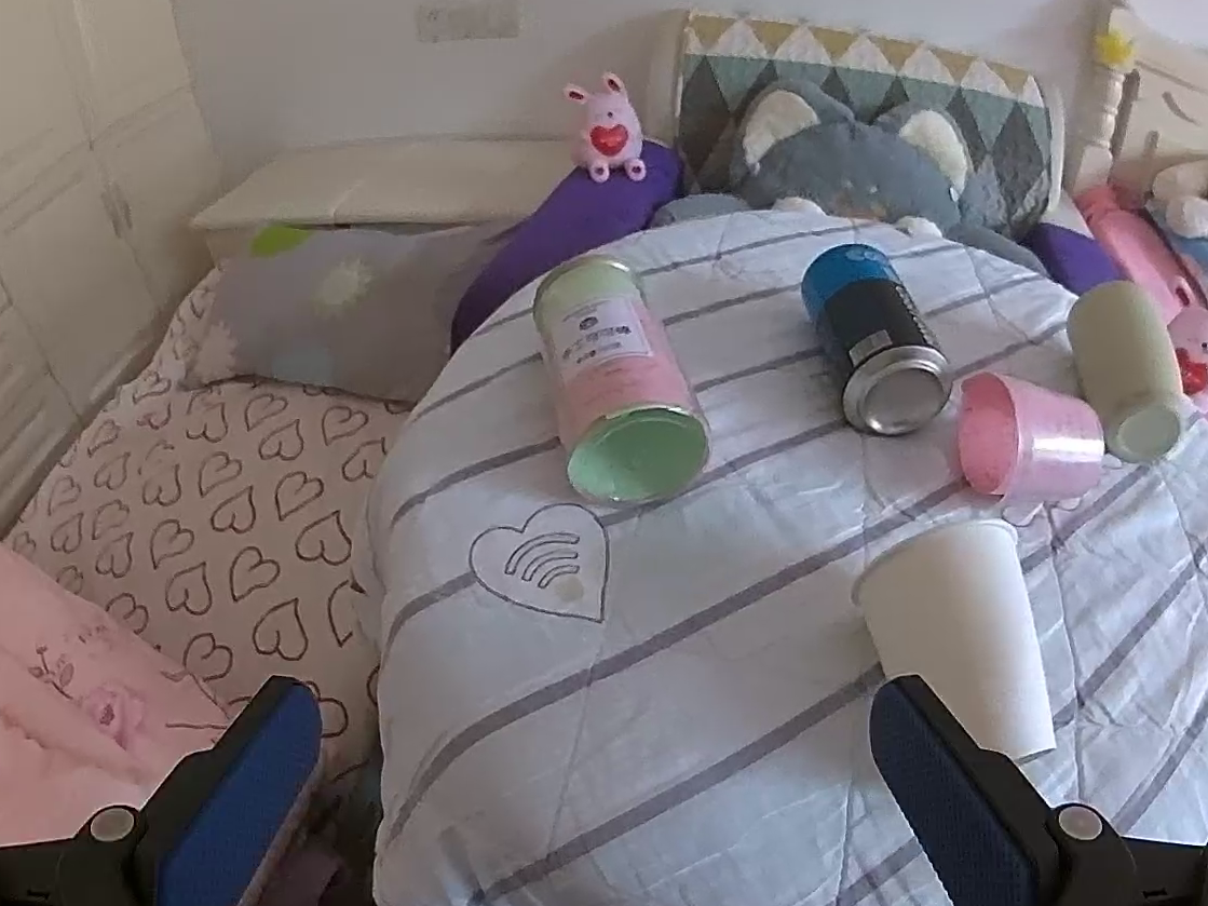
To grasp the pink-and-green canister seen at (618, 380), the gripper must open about 5.7 centimeters.
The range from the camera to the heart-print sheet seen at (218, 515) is 90.1 centimeters.
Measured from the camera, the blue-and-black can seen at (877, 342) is 31.0 centimeters away.
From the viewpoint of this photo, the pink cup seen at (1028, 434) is 26.0 centimeters away.
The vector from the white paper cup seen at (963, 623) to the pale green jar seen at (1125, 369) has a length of 24.4 centimeters.
